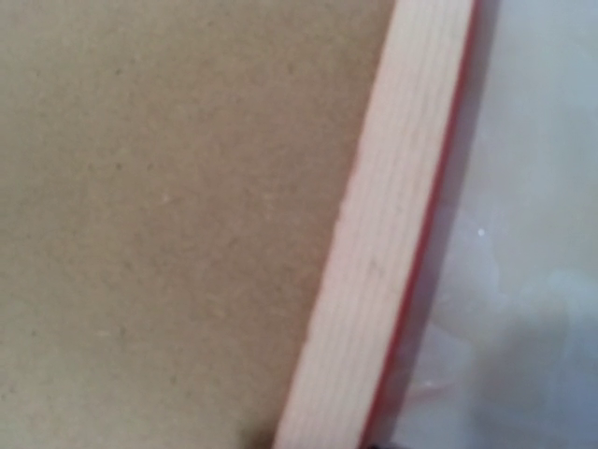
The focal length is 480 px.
### I'd like the distance from the camera to the spot at pixel x=76, y=135. No need to be exact. Reply in plain English.
Approximately 14 cm.

### Taking depth into account, what's the distance between the spot at pixel x=130, y=15 and the spot at pixel x=76, y=135? No need to be exact. Reply in plain English.
Around 4 cm.

### Nearer to camera: the spot at pixel x=92, y=418, or the spot at pixel x=486, y=212? Reply in plain English.
The spot at pixel x=486, y=212 is closest.

### Say how much deeper the spot at pixel x=130, y=15 sits than the spot at pixel x=338, y=293. No need to be exact. Reply in plain English.
Around 4 cm, I think.

### What's the 3D distance the spot at pixel x=247, y=380 to the spot at pixel x=24, y=423? No need to be exact. Reply in plain English.
Estimated: 8 cm.

### Work out how far the spot at pixel x=24, y=423 is from the camera's viewpoint. No need to be exact. Reply in plain English.
I'd estimate 13 cm.

### Give an estimate of the distance between the spot at pixel x=486, y=212 and the spot at pixel x=338, y=293. No need to be exact. Reply in plain English.
Just about 4 cm.

